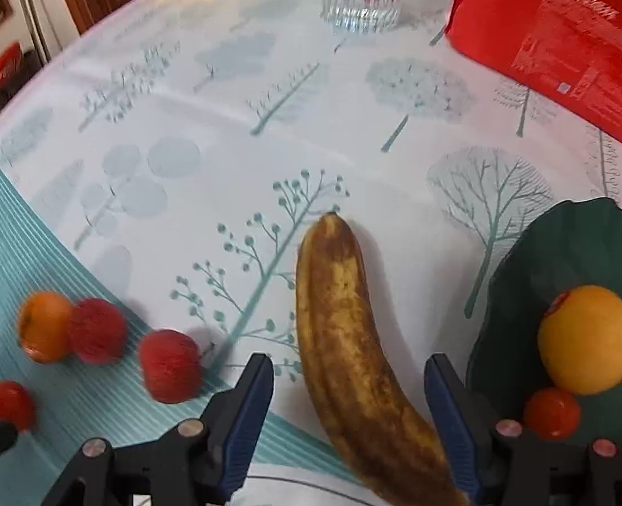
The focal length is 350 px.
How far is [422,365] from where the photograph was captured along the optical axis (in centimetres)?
15.2

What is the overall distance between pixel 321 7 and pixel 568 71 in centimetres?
25.1

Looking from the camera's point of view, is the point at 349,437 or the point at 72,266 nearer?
the point at 349,437

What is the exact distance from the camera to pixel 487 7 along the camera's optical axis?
0.20 metres

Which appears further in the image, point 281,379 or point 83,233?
point 83,233

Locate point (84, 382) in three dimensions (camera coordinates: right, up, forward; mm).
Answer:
(-129, -69, 153)

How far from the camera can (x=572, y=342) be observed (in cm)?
11.4

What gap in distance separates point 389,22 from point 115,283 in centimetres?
32.0

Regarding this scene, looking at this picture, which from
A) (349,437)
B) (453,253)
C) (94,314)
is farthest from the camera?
(453,253)

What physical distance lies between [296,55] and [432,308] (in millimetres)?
229

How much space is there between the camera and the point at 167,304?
0.17 meters

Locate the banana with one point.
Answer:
(359, 357)

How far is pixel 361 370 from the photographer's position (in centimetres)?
12.3

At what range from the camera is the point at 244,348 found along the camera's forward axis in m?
0.16

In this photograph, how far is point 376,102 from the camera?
22.7 cm

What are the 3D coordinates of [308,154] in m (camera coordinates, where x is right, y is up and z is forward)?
(-0.002, 0.060, 0.207)

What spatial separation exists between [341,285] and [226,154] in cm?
12.4

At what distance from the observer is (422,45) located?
0.27 meters
